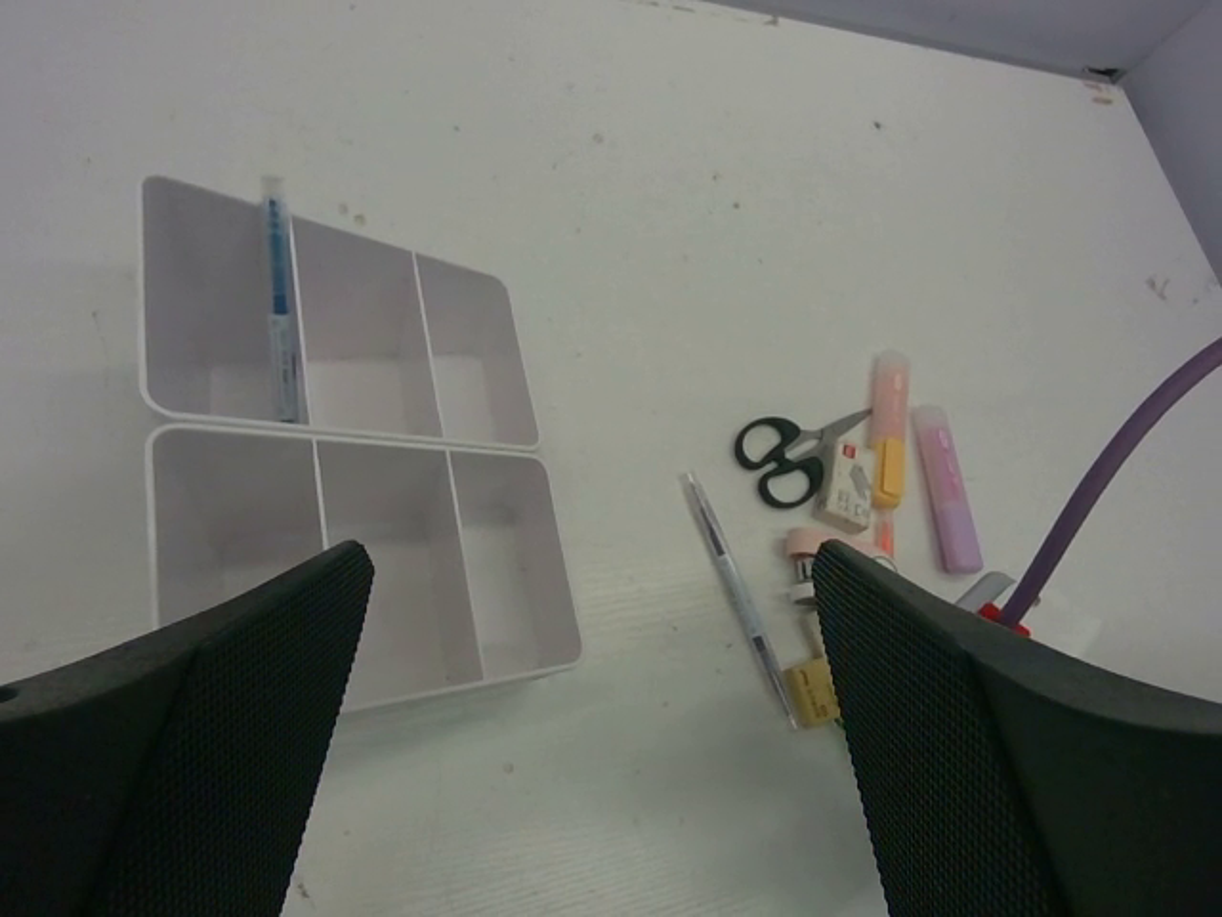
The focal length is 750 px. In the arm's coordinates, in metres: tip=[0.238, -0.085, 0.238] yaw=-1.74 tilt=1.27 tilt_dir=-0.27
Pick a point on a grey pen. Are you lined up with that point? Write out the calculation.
Grey pen: at (711, 526)
Spot straight below the gripper: (472, 681)
Gap right in the picture ≈ 0.142 m
Gap up in the picture ≈ 0.102 m
Picture right, in the arm's axes = (cos(yaw), sin(yaw)) = (cos(-1.74), sin(-1.74)) = (-0.168, -0.986)
Picture up, in the arm's axes = (-sin(yaw), cos(yaw)) = (0.986, -0.168)
Move = gap right × picture right + gap up × picture up = 0.142 × (-0.168, -0.986) + 0.102 × (0.986, -0.168) = (0.077, -0.157) m
Goal = tip + move = (0.238, -0.085) + (0.077, -0.157) = (0.315, -0.242) m
Length of the move = √(0.077² + (-0.157)²) = 0.175 m
Lined up (within 0.02 m)? 0.175 ≥ 0.02, so no
